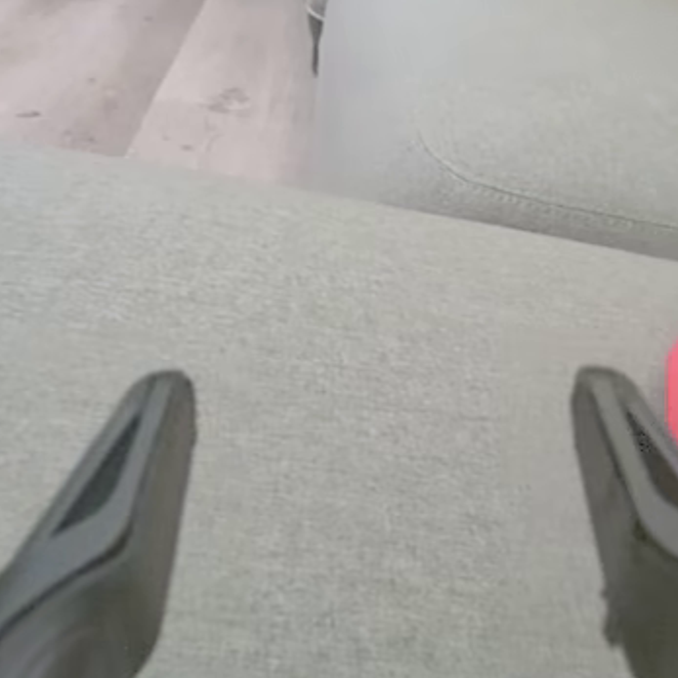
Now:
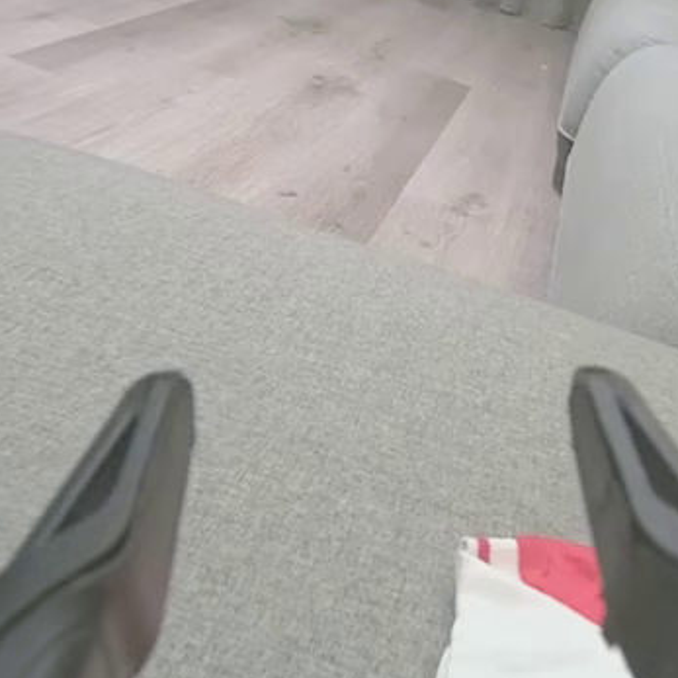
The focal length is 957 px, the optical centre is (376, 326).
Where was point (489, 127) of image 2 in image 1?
[240, 18]
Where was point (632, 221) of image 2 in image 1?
[371, 91]
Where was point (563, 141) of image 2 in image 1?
[314, 22]
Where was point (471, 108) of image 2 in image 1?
[219, 0]
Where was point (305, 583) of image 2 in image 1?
out of view
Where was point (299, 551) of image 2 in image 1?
out of view
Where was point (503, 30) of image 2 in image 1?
out of view
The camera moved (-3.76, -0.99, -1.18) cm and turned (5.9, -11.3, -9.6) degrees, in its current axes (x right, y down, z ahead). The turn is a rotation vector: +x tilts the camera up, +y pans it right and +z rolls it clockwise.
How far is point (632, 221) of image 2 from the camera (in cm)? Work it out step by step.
Match in image 1: (371, 91)
Lens distortion: small
Without the rotation = (371, 91) rotated by (-5.9, 11.3, 9.6) degrees = (591, 207)
Parallax in x = 591 − 632 = -41 px
Pixels from centre = 591 − 376 = 215 px
Depth = (focal length × move right − pixels from centre × move ahead) / parallax = (957 × (-3.76) − 215 × (-1.18)) / (-41) = (-3598.32 − (-253.7)) / (-41) = -3344.62 / (-41) = 81.6 cm
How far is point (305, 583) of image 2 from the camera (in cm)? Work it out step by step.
Match in image 1: out of view, so can't triangulate
Estimated depth ≈ 24.3 cm
